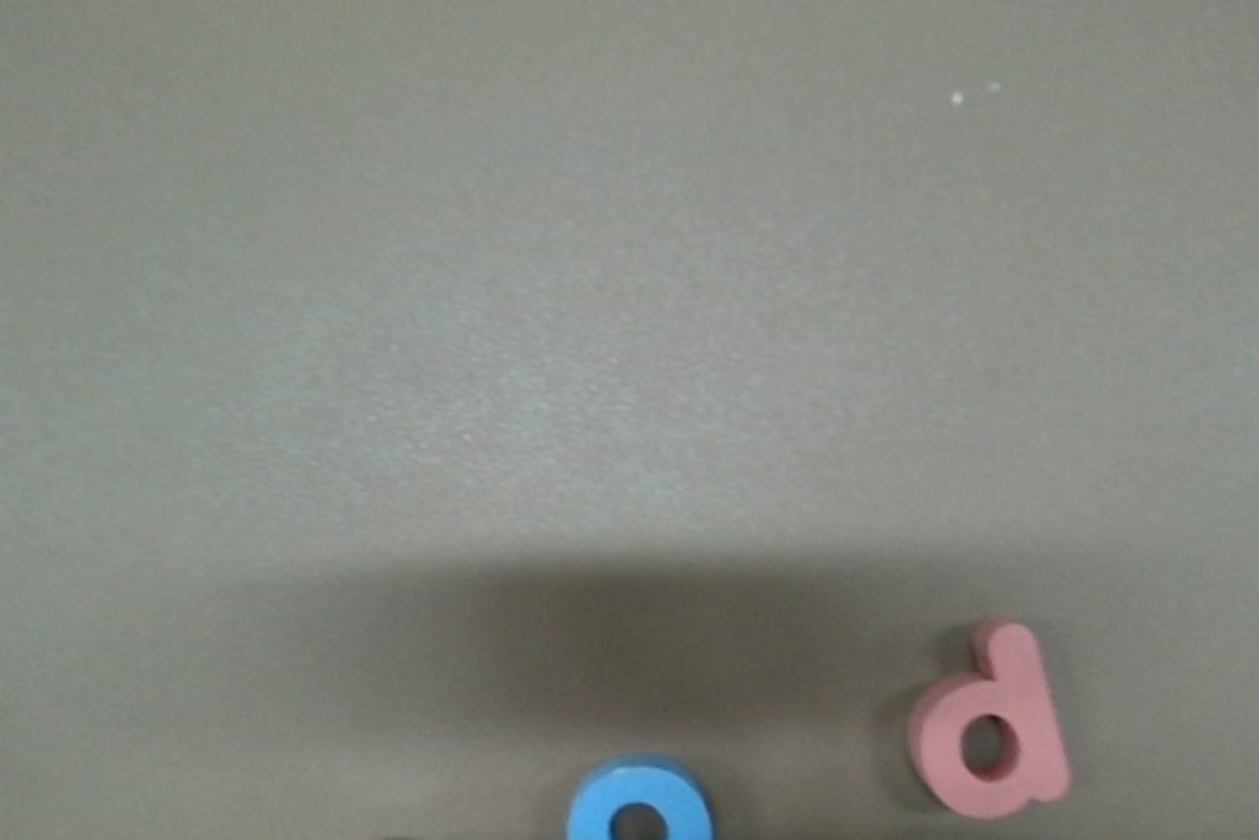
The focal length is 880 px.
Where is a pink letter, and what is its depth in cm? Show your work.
Location: (1006, 691)
Edges: (910, 741), (1052, 704)
Span in pixels = sqrt((1052 - 910)^2 + (741 - 704)^2) = 147 px
Actual span ≈ 2.6 cm
Distance from the camera = focal length * actual span / span in pixels = 880 * 2.6 / 147 = 15.6 cm
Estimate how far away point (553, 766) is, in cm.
15.9
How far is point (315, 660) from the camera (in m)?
0.157
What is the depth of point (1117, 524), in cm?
16.0
